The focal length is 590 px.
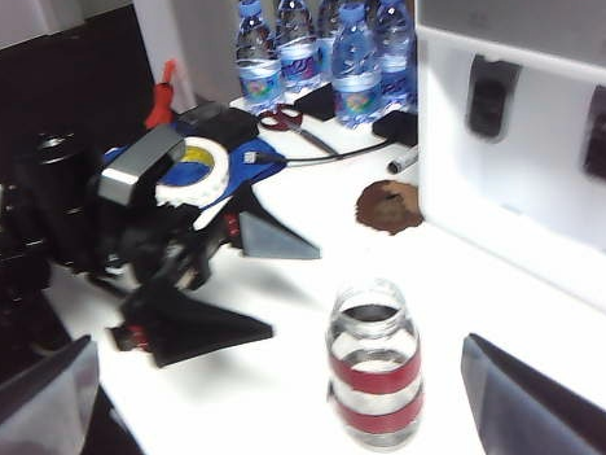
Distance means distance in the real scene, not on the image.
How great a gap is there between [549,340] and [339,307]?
8.96 inches

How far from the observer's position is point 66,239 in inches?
16.97

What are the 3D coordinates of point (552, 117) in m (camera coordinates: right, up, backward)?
(0.208, 0.093, -0.504)

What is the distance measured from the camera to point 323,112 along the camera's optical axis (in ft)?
2.867

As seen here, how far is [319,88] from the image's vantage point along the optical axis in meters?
0.920

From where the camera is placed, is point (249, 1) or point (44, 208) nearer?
point (44, 208)

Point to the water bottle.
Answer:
(376, 383)

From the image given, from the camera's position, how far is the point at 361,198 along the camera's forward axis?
705 millimetres

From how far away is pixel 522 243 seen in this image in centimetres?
59.2

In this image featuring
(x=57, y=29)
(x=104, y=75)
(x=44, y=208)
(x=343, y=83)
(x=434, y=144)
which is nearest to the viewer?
(x=44, y=208)

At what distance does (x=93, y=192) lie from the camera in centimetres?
37.1

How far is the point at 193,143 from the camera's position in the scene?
0.750 meters

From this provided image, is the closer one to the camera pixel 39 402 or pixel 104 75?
pixel 39 402

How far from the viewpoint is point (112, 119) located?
9.119 ft

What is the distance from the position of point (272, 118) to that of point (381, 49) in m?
0.187

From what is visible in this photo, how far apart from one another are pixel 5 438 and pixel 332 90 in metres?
0.874

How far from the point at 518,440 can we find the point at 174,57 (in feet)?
8.073

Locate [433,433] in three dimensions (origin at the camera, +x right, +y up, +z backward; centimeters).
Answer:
(9.8, -15.5, -46.3)
